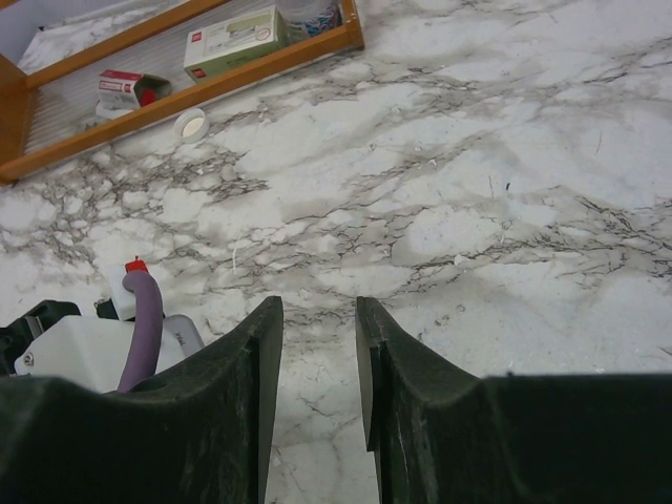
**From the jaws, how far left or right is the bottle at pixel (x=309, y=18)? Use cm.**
left 1.6

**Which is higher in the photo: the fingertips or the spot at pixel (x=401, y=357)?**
the fingertips

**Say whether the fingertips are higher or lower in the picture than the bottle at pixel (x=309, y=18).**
lower

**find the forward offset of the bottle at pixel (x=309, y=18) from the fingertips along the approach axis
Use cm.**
36.1

